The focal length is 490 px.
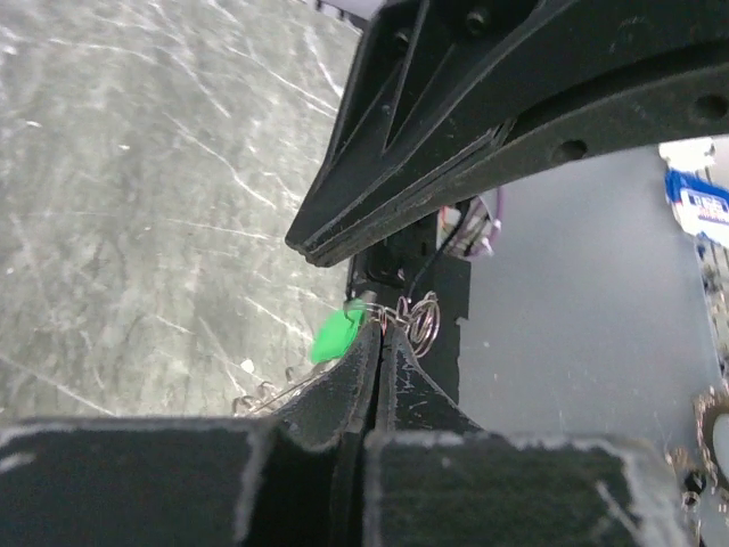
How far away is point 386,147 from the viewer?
0.14 m

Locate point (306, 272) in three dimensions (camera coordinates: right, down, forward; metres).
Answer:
(-0.051, 0.000, 0.455)

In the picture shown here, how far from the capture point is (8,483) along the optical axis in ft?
0.11

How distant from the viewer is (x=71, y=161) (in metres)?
0.42

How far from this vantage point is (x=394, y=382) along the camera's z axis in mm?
97

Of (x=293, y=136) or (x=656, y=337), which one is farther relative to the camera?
(x=656, y=337)

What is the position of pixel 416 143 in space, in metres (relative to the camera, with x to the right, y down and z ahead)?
(0.014, -0.033, 0.126)

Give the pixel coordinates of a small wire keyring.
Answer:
(423, 325)

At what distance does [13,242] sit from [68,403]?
5.08 inches

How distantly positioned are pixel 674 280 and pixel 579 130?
2.066ft

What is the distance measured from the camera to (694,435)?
538mm

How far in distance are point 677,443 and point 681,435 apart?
14 mm

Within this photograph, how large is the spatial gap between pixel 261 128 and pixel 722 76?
1.466ft

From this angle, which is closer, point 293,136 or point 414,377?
point 414,377

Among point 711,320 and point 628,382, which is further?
point 711,320

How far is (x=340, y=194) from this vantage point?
14.0 centimetres

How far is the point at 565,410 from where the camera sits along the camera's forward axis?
490 mm

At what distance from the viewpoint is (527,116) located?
121 mm
